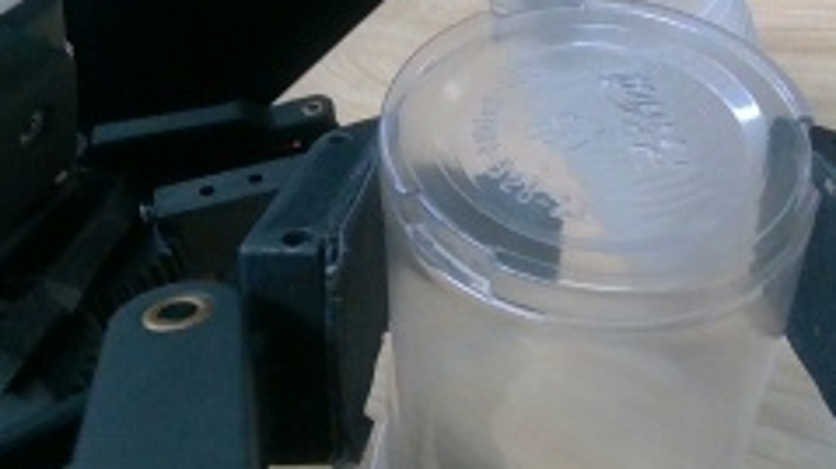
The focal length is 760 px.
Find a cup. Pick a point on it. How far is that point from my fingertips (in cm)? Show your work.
Where the fingertips would meet: at (566, 187), depth ≈ 11.2 cm
Cup: at (596, 190), depth ≈ 9.0 cm
Ahead = object depth - fingertip depth = 9.0 - 11.2 = -2.2 cm
Right of the fingertips ≈ 0.2 cm
Down from the fingertips ≈ -0.1 cm
Distance = √(ahead² + right² + down²) = √((-2.2)² + 0.2² + (-0.1)²) = 2.2 cm
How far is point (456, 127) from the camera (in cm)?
9.5
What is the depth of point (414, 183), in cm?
8.8
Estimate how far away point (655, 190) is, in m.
0.09
